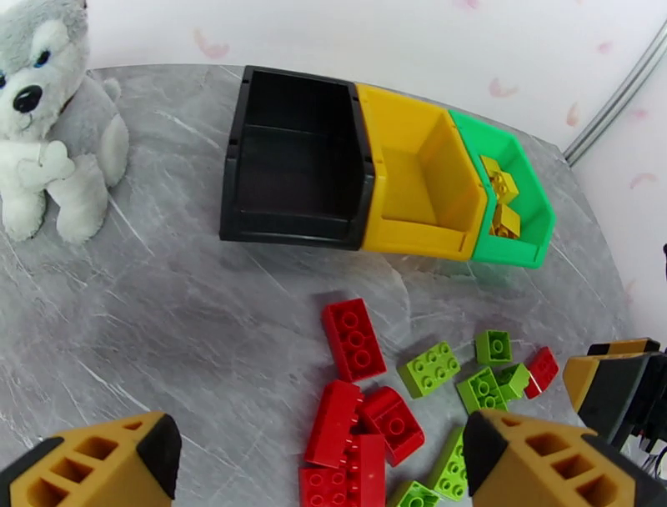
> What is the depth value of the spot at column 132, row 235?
The z-distance from the camera to the spot at column 132, row 235 is 27.8 cm.
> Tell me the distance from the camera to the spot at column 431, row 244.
The distance from the camera to the spot at column 431, row 244 is 31.7 cm.
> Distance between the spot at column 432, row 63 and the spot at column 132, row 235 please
The real-world distance between the spot at column 432, row 63 and the spot at column 132, row 235 is approximately 48.2 cm.
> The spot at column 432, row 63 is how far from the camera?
Looking through the camera, the spot at column 432, row 63 is about 46.3 cm away.
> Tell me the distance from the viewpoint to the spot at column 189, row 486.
Measured from the camera, the spot at column 189, row 486 is 19.9 cm away.
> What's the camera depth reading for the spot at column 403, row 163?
The range from the camera to the spot at column 403, row 163 is 41.2 cm.
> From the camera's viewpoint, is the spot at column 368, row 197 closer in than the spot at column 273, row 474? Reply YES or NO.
NO
